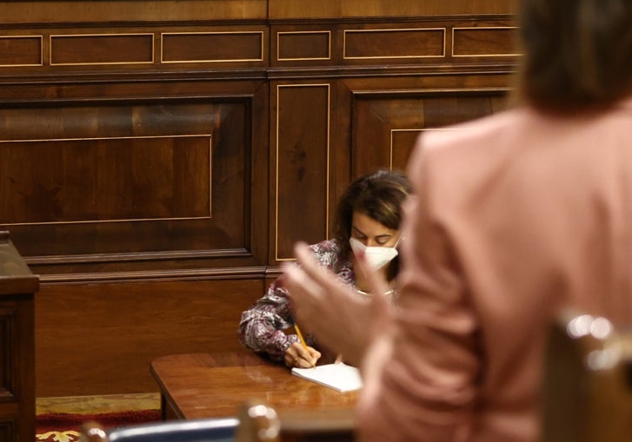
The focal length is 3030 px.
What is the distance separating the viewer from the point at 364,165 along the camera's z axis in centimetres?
849

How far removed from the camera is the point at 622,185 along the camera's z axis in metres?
2.22

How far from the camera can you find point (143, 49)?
823 cm

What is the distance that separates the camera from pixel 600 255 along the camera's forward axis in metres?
2.22

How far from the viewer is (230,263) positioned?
8.43 metres

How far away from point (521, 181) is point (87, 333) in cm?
611

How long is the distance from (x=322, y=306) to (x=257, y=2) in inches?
218

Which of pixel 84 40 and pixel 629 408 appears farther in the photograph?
pixel 84 40

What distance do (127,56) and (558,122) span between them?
19.6 feet

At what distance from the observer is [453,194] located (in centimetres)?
228

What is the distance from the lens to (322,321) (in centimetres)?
283

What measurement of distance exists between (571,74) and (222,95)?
608 cm

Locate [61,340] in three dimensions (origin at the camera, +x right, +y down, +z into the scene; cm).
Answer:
(-69, 33, 826)

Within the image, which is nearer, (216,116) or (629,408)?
(629,408)

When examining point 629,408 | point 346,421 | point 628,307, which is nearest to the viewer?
point 629,408

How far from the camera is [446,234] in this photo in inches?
89.2

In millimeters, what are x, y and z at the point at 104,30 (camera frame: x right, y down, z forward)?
(-571, -515, 8179)

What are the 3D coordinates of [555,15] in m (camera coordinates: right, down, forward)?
(0.18, -0.15, 2.26)

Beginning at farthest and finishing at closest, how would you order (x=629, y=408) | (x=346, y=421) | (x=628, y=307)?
1. (x=346, y=421)
2. (x=628, y=307)
3. (x=629, y=408)

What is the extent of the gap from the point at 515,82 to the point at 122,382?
607 cm

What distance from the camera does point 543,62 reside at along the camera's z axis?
7.49 ft

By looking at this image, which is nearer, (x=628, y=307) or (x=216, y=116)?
(x=628, y=307)

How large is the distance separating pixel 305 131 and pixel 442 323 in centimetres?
613
